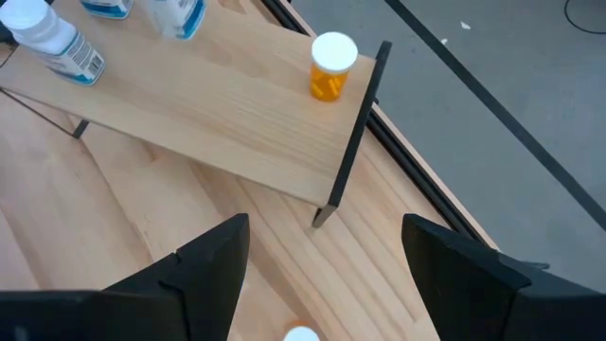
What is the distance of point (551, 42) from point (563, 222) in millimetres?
1013

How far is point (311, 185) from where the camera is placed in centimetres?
32.7

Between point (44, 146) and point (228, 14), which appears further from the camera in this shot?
point (44, 146)

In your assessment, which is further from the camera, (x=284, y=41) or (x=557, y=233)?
(x=557, y=233)

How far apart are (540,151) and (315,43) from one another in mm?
1653

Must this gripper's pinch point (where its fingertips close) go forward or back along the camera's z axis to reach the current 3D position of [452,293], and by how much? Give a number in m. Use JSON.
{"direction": "back", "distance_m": 0.031}

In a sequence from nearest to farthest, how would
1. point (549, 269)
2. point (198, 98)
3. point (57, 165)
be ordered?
point (198, 98) < point (57, 165) < point (549, 269)

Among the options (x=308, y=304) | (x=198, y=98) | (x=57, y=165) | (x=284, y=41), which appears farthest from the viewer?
(x=57, y=165)

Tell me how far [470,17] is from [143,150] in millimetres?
1888

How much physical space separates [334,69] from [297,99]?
0.073 m

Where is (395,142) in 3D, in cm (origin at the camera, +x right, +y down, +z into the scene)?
(15.3, -4.8, 49.5)

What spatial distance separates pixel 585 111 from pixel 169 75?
2043mm

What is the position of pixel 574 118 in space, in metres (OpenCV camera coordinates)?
(1.401, -0.272, 1.554)

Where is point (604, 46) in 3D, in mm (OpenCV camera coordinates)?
(1692, -696, 1699)

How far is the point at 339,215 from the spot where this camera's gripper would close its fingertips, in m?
0.366

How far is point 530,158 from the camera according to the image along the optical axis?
4.817ft

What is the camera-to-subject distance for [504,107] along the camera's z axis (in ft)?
5.050

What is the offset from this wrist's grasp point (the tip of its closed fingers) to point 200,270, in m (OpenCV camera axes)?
(-0.032, 0.003, -0.044)

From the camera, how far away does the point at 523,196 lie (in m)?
1.409

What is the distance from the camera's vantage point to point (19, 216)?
438 millimetres

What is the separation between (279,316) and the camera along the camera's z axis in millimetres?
421

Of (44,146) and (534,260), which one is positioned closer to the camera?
(44,146)

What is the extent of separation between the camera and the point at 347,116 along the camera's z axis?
13.89 inches

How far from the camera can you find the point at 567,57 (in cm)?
166.4

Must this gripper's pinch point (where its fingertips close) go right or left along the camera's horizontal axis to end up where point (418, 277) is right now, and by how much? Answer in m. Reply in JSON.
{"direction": "right", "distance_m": 0.026}

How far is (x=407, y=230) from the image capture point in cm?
10.3

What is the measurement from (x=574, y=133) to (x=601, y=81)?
0.383 meters
